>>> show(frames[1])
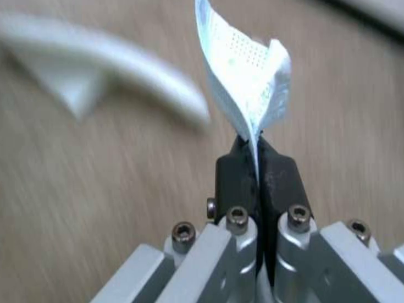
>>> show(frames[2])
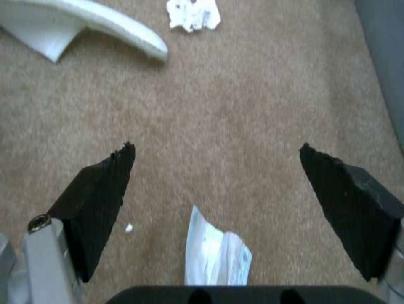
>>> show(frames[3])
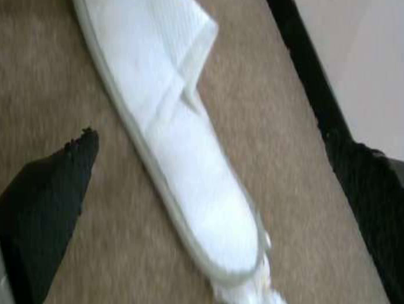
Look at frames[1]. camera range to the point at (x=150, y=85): 32.3 cm
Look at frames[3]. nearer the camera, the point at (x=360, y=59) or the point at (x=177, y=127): the point at (x=177, y=127)
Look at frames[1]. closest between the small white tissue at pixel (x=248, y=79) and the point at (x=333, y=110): the small white tissue at pixel (x=248, y=79)
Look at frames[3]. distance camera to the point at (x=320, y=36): 55.1 cm
